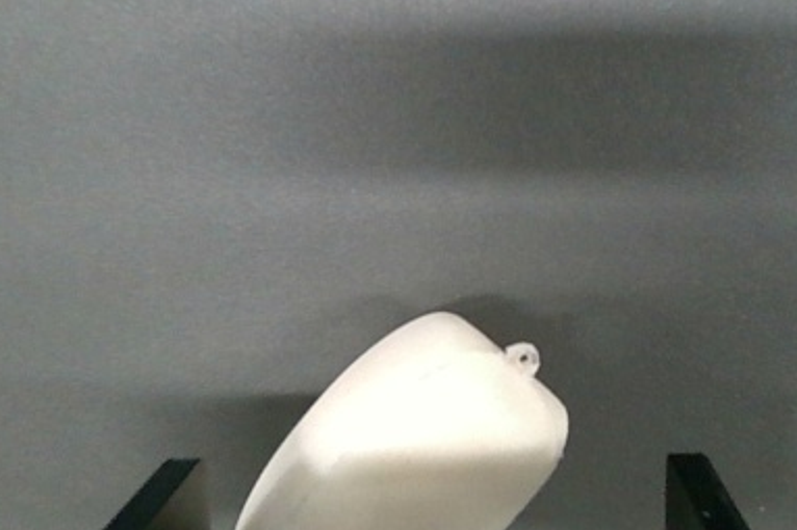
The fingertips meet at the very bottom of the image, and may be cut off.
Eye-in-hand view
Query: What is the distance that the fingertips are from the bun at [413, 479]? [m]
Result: 0.027m
